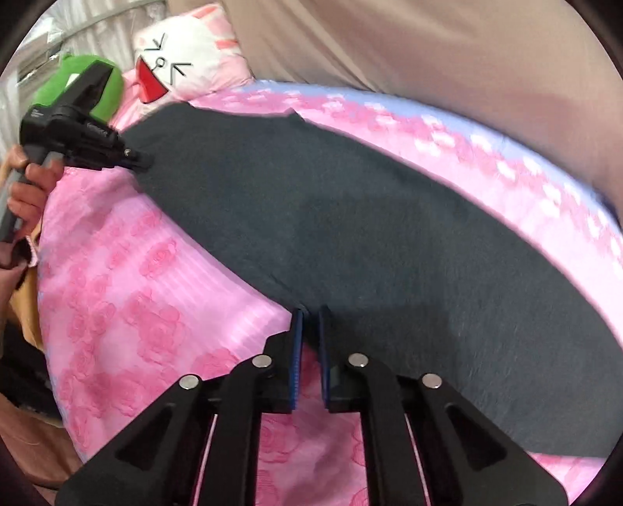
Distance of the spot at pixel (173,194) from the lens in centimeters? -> 21.0
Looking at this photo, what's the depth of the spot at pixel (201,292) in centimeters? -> 14.9
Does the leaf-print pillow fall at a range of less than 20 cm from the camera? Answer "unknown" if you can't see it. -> unknown
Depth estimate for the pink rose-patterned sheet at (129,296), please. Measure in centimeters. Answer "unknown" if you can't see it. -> 15.1
